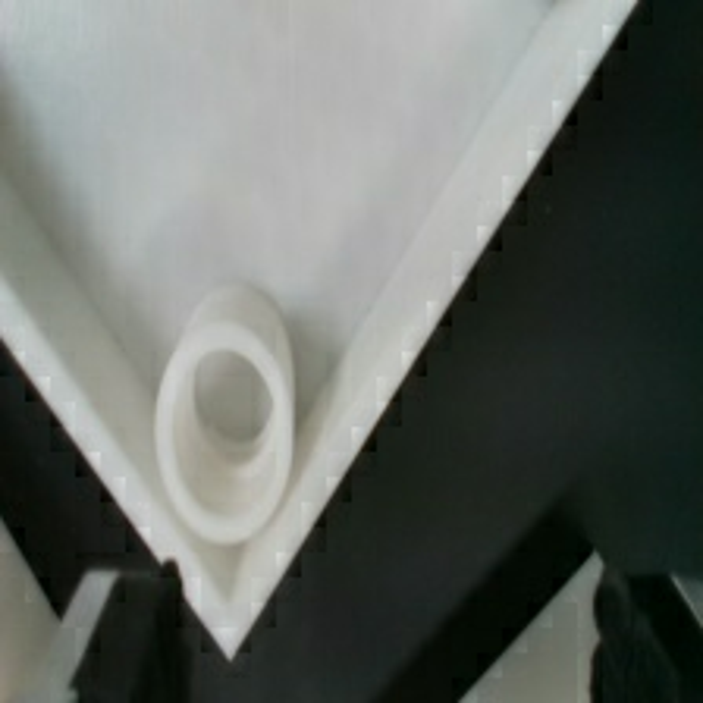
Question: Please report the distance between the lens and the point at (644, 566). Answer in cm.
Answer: 17.2 cm

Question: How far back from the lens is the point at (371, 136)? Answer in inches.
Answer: 5.4 in

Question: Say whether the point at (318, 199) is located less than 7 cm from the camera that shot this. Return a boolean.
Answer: false

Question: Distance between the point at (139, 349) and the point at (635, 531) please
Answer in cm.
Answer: 16.3 cm

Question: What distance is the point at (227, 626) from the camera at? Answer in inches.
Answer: 4.9 in

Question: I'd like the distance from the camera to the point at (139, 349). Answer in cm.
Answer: 14.2 cm

